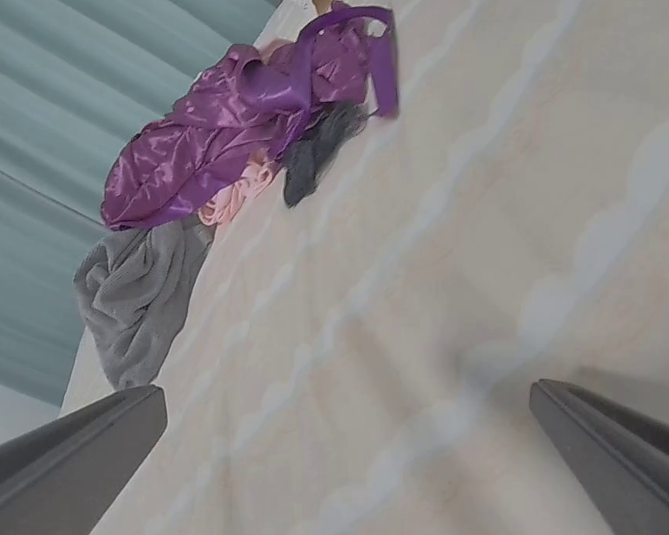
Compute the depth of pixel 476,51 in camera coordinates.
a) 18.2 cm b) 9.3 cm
a
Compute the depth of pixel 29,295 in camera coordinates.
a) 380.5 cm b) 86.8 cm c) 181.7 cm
c
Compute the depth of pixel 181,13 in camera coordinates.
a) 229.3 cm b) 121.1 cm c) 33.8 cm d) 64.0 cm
b
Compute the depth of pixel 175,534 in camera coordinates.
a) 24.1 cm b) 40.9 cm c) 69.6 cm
a
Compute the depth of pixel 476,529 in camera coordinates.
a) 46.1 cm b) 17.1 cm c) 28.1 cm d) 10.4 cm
d
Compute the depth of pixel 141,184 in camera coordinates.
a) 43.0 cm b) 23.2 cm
a
